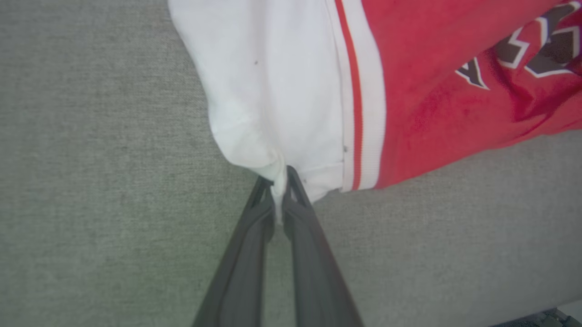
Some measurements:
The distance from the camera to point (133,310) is 9.8 centimetres.
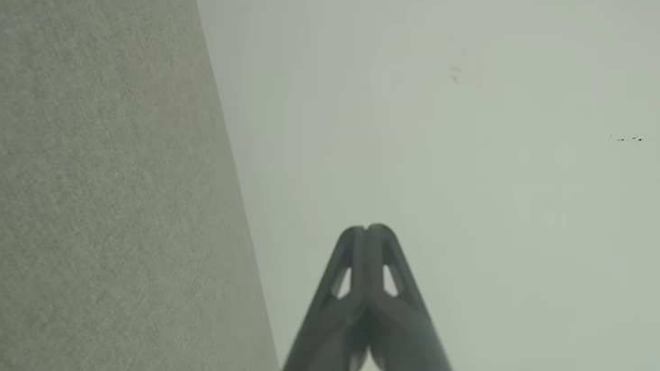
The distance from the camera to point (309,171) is 63.6 centimetres.
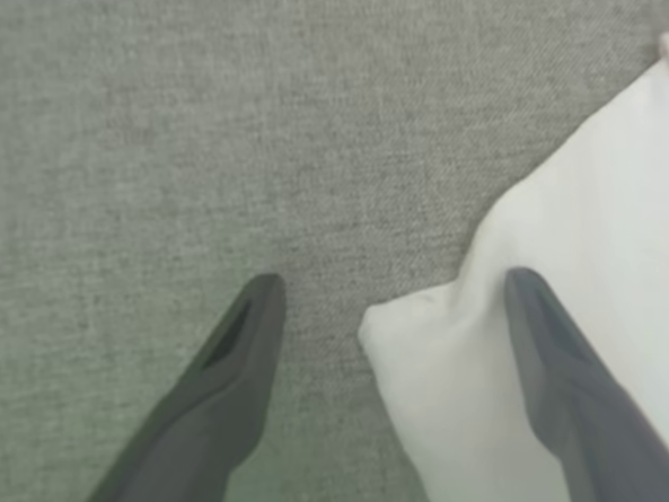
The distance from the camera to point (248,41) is 12.4 centimetres.
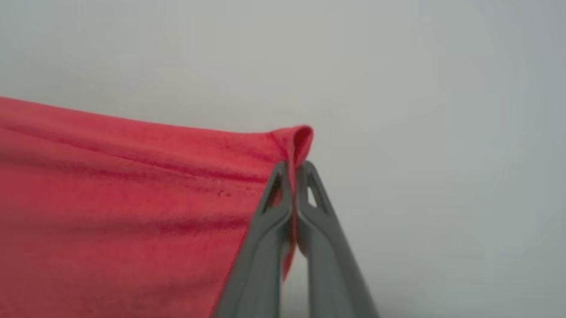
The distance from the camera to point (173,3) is 31.9 centimetres.
